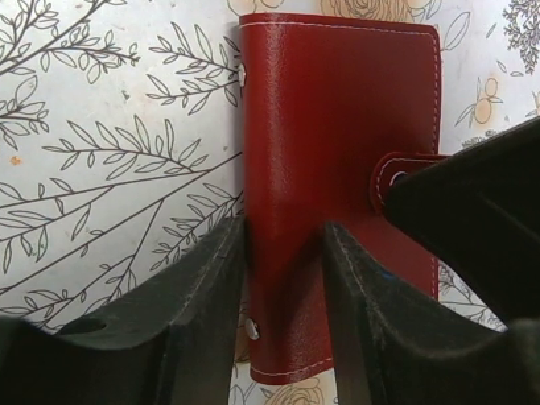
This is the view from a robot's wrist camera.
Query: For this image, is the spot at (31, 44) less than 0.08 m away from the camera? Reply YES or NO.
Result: NO
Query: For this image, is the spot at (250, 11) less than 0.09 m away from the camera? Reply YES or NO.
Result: NO
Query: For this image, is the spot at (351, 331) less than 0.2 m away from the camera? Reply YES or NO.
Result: YES
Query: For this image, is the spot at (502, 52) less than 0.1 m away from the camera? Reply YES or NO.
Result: NO
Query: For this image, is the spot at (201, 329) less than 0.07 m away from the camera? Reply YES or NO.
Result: NO
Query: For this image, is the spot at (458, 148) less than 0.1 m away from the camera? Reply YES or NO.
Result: NO
